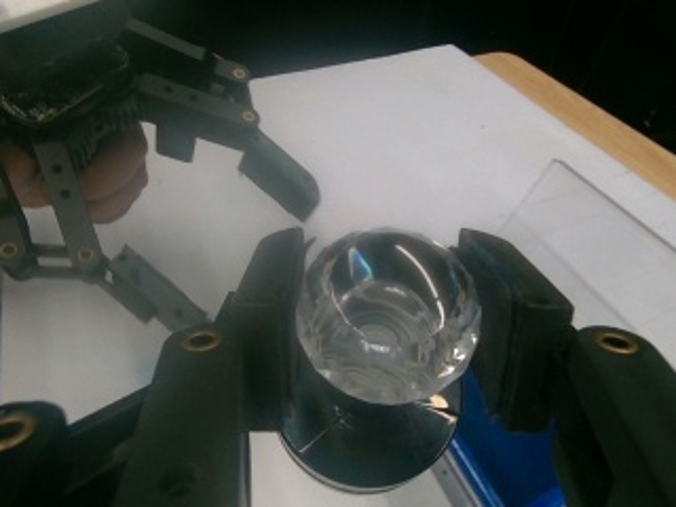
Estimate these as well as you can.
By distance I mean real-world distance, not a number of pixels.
Operator: Measure pixel 366,28 to pixel 197,197, straight line.
Robot: Around 1022 millimeters.
Operator: Between pixel 178,317 and pixel 51,45, how far is it?
Robot: Around 96 millimeters.
Operator: How far from the camera would you say pixel 503,381 is?
Robot: Around 82 millimeters.
Operator: From the camera, how far is pixel 491,455?
Robot: Around 216 millimeters.
